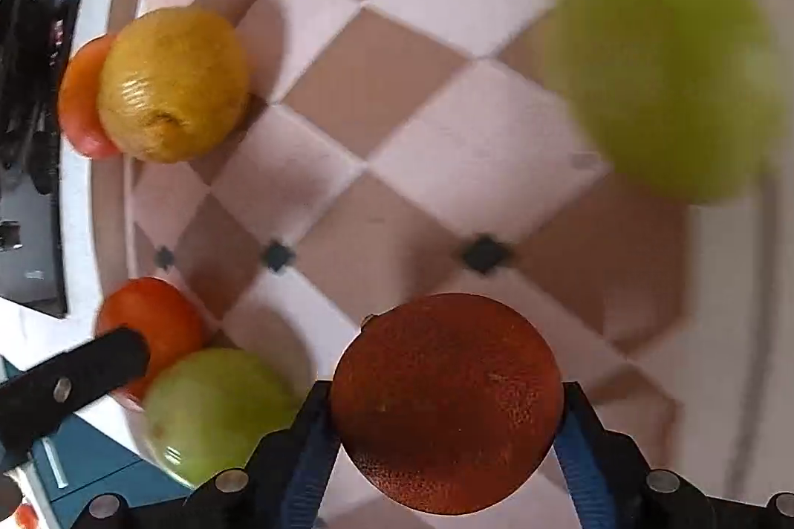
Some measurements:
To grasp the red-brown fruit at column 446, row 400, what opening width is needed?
about 51 millimeters
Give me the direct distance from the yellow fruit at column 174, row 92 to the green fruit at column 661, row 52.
about 141 millimeters
